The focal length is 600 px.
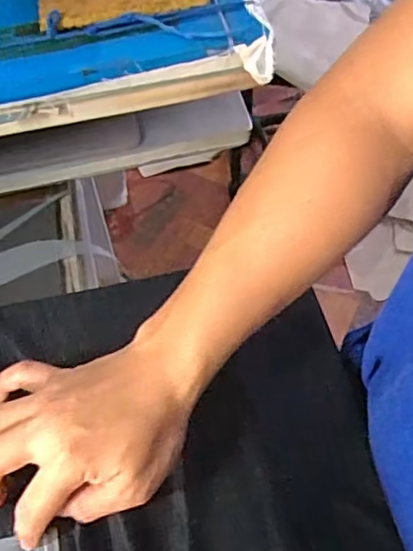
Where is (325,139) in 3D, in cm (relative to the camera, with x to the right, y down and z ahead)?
(6.9, -8.0, 34.7)

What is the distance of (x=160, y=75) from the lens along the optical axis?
47.2 cm

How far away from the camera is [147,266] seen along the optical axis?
1642 millimetres

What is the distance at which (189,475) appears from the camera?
1.417 feet

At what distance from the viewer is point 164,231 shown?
5.503 feet

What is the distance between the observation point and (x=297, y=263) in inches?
14.74

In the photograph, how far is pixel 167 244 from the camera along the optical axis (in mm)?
1668

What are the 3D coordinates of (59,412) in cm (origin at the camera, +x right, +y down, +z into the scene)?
(-8.8, 8.0, 36.7)

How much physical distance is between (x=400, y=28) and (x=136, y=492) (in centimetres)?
29.8

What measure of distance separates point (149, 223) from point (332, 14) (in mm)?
711

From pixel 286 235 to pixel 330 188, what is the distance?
0.038m

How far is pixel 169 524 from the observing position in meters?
0.418

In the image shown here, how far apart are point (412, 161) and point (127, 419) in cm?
23.2

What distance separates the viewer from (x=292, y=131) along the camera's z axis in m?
0.359

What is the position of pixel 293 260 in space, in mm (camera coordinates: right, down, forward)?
(53, -11, 374)

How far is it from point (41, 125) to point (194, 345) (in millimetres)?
240

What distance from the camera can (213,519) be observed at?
0.424 m

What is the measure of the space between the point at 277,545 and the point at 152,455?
4.65 inches
